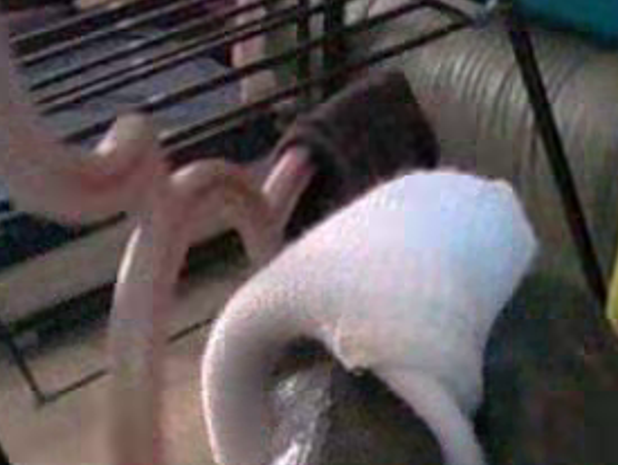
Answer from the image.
In the depth comparison of the spot at pixel (317, 295) and the spot at pixel (493, 122), the closer one is the spot at pixel (317, 295).
The estimated depth of the spot at pixel (540, 376) from the camera is 6.8 centimeters.
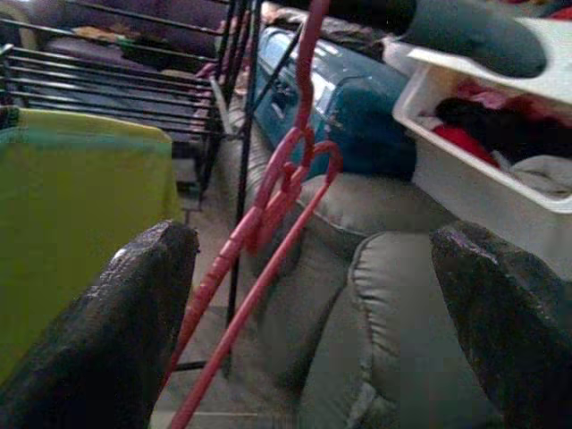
In the depth comparison of the spot at pixel (341, 47) and the spot at pixel (529, 154), the closer one is the spot at pixel (529, 154).
The estimated depth of the spot at pixel (370, 301) from the camera is 44.4 centimeters.
